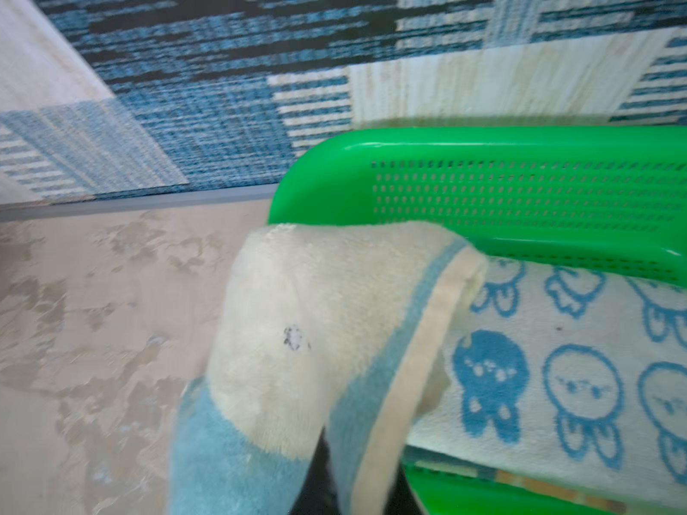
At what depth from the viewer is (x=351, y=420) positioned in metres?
0.075

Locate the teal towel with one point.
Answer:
[303,348]

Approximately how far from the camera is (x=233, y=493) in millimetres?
129

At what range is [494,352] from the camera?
0.662 feet

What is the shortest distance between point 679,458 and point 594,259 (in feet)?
0.457

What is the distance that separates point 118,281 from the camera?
317 mm

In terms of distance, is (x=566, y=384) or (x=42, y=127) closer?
(x=566, y=384)

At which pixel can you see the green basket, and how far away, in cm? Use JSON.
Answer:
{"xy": [526, 147], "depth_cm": 19.7}

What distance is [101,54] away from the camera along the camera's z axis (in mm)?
235

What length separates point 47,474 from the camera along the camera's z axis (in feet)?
0.839

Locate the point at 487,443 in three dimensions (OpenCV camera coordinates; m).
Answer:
(0.091, 0.109, 0.181)

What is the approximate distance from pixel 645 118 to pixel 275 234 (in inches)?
14.87

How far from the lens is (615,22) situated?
20.6 cm

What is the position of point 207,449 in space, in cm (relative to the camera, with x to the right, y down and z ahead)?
(-6.5, 8.6, 14.3)

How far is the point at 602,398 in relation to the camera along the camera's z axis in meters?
0.183

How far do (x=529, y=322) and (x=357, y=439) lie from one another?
0.186m

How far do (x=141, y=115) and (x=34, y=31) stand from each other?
0.077 metres

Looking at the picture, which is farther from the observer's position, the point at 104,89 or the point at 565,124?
the point at 565,124

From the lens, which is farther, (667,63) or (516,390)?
(667,63)
